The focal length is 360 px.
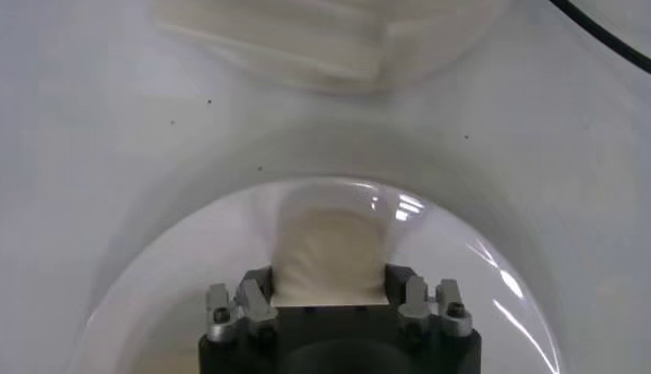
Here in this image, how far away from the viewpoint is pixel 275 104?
26.2 centimetres

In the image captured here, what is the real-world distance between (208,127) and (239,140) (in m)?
0.024

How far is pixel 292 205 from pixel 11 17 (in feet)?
0.796

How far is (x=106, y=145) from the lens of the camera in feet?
0.813

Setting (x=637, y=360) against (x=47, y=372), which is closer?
(x=47, y=372)

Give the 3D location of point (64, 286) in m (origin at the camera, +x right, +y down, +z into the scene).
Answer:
(-0.174, 0.066, 0.233)

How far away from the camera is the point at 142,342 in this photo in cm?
22.0

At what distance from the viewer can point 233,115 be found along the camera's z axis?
0.849ft

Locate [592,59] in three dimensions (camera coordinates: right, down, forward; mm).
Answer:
(212, -101, 288)

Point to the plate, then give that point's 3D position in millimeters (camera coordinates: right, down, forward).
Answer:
(481, 301), at (106, 78, 243)

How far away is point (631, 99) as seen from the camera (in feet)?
0.937

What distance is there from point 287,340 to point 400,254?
0.402 ft

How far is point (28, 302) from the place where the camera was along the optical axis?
0.229m

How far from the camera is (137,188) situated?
0.246m

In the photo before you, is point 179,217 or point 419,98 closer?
point 179,217

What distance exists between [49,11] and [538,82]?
0.368 meters

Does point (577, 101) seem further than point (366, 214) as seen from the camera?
Yes

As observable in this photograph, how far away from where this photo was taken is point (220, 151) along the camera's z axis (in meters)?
0.254
